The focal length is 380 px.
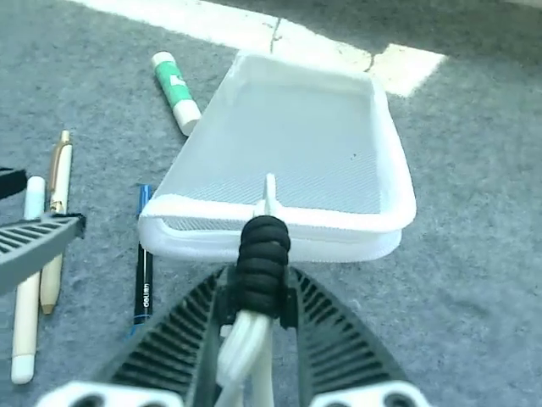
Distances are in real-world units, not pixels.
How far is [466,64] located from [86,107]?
13.28 inches

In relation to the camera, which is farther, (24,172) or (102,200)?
(102,200)

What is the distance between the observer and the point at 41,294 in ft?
0.795

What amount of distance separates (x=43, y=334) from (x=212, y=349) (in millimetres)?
196

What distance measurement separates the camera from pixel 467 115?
32.1 centimetres

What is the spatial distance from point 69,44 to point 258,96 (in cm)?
19.4

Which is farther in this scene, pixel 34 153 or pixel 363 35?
pixel 363 35

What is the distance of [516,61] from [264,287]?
0.358 meters

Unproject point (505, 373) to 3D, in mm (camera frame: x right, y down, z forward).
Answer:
(134, 101, 228)

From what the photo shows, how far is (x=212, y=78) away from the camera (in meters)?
0.340

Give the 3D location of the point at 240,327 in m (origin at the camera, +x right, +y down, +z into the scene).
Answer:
(-0.012, 0.037, 0.114)

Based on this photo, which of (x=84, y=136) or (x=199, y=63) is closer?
(x=84, y=136)

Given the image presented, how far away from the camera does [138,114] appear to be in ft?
1.052

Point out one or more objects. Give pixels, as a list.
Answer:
- black-wrapped cord (263, 242)
- pouch (296, 144)

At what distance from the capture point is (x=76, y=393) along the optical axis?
0.070 meters

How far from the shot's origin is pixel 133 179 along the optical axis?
291 millimetres

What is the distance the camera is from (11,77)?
339mm

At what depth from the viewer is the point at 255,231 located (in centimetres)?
13.2
